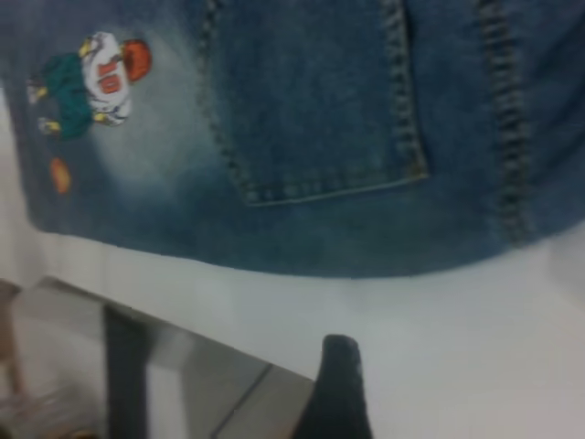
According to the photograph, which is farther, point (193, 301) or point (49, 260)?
point (49, 260)

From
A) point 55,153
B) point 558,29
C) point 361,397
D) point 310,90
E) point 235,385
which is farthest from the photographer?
point 55,153

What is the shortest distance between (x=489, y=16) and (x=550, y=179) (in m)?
0.061

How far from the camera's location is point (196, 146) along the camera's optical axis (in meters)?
0.329

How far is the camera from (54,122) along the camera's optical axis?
0.442m

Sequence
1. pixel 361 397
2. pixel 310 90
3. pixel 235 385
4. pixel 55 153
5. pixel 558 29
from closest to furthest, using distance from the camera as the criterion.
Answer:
pixel 361 397
pixel 558 29
pixel 310 90
pixel 235 385
pixel 55 153

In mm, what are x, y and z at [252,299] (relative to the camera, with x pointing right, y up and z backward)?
(-21, -45, -333)

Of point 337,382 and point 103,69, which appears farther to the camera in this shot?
point 103,69

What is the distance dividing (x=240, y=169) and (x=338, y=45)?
91mm

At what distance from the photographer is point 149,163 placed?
36.5cm

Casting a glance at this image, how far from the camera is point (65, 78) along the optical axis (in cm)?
41.5

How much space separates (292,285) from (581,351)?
145 millimetres

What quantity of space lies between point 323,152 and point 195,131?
3.83 inches

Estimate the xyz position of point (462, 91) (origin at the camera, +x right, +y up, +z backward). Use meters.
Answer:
(0.066, 0.050, -0.210)

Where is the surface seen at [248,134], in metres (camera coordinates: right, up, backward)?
(-0.021, 0.048, -0.296)

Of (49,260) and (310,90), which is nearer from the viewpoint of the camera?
(310,90)

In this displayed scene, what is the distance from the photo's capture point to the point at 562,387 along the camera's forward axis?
21.8 cm

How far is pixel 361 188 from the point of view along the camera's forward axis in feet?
0.827

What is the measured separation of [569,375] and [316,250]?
0.400ft

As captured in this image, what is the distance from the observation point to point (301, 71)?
263 millimetres

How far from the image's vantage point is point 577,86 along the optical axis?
18.2cm

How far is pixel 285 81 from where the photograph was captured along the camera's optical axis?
270 millimetres

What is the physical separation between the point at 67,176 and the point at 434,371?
1.068ft
